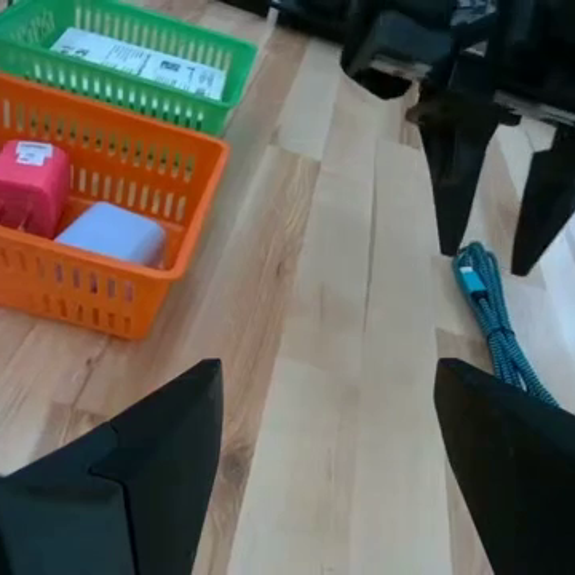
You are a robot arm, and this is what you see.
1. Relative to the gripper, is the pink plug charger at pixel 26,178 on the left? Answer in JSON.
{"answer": true}
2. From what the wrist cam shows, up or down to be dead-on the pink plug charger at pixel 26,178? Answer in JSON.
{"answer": "up"}
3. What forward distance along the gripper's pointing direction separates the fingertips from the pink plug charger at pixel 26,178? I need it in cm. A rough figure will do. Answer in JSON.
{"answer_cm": 15}
